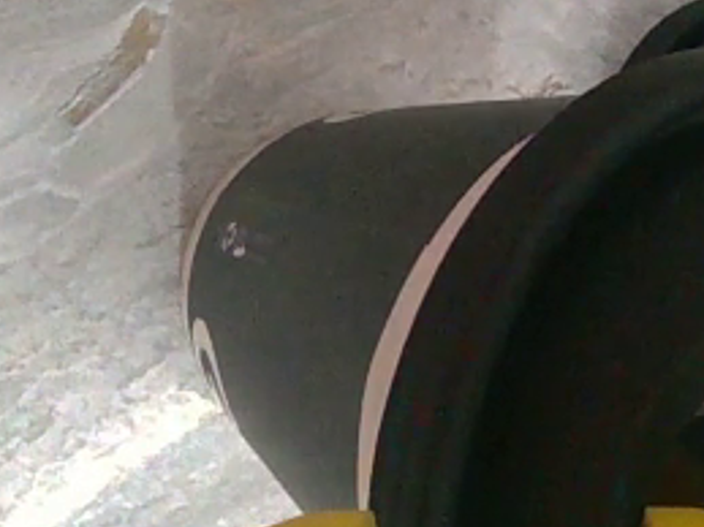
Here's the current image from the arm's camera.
As far as I can tell, the cup located at 303,300 is 14.0 centimetres from the camera.
The distance between the camera and pixel 42,63 comes out to 18.1 centimetres.
The camera sees pixel 156,169 at a depth of 19.3 centimetres.
